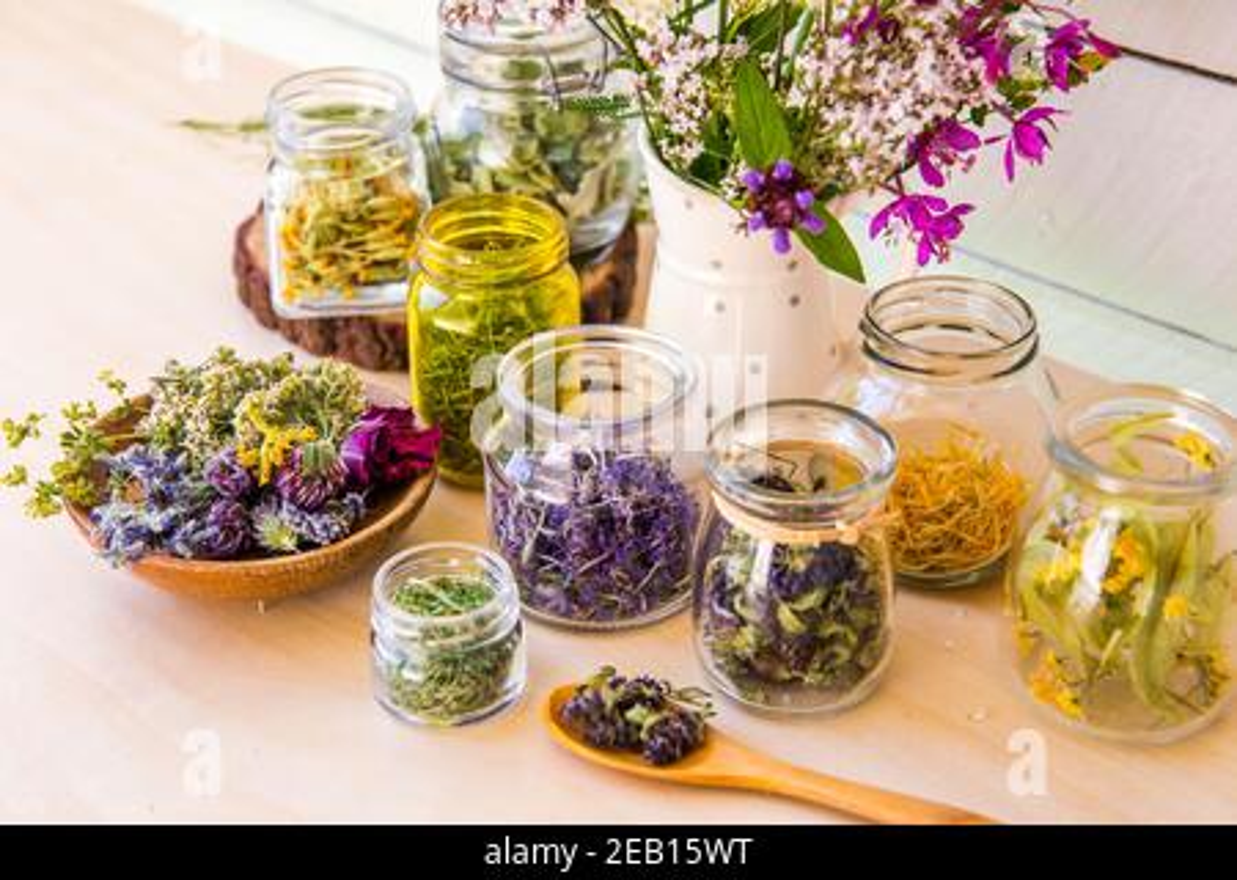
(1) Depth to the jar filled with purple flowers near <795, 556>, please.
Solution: 976 mm
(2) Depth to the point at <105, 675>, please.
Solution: 1022 mm
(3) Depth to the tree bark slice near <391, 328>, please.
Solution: 1182 mm
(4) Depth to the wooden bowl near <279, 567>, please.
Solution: 1021 mm
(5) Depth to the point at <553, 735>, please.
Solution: 990 mm
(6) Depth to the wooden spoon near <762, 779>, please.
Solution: 968 mm
